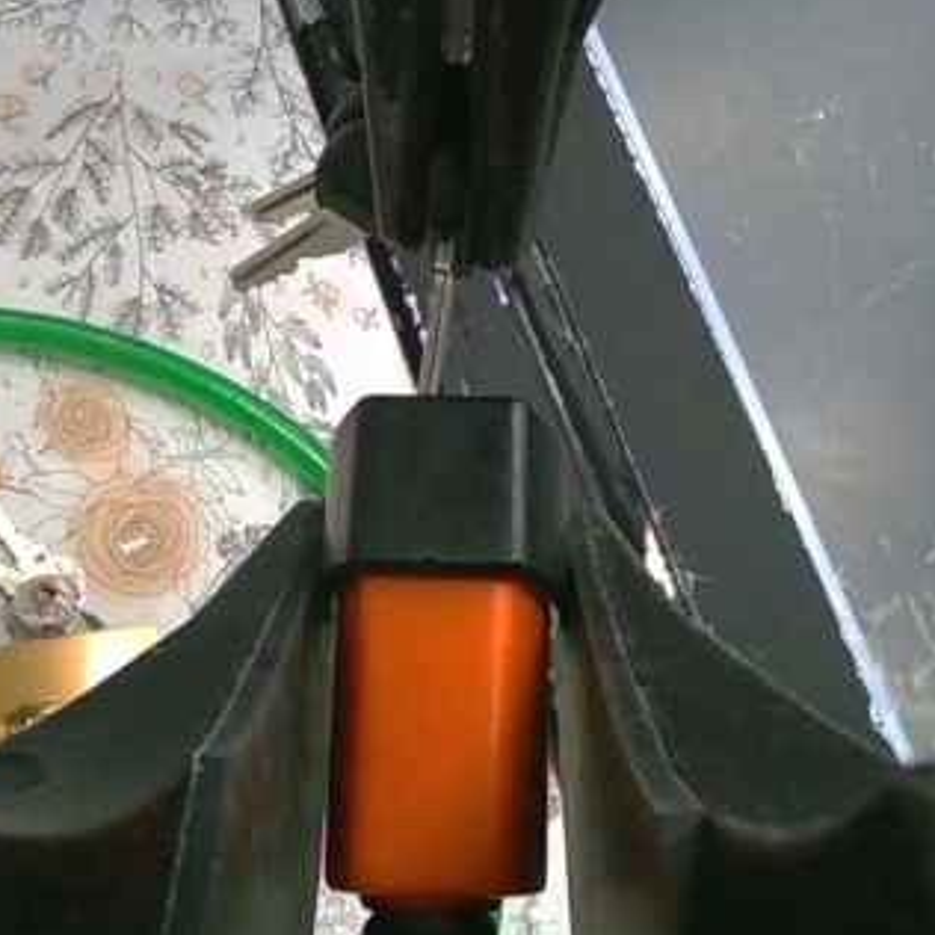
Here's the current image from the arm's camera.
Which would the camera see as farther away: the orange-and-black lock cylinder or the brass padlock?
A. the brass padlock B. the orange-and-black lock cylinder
A.
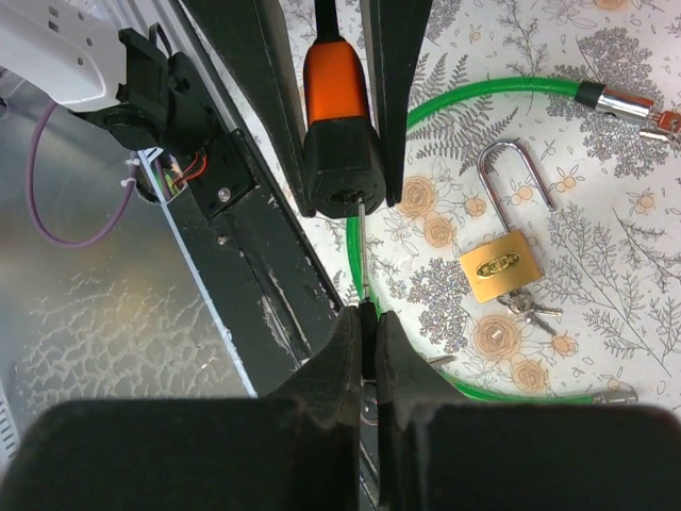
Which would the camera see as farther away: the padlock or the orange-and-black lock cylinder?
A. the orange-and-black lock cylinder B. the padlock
B.
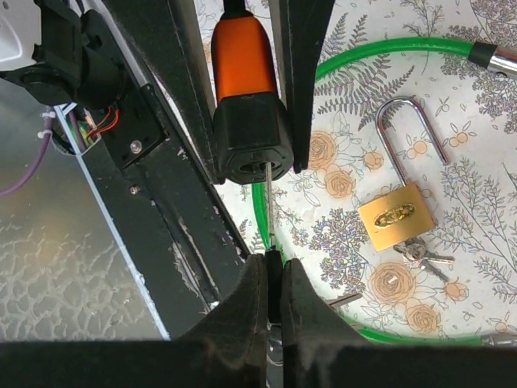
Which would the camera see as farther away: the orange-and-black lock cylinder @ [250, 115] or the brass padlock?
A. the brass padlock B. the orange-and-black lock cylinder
A.
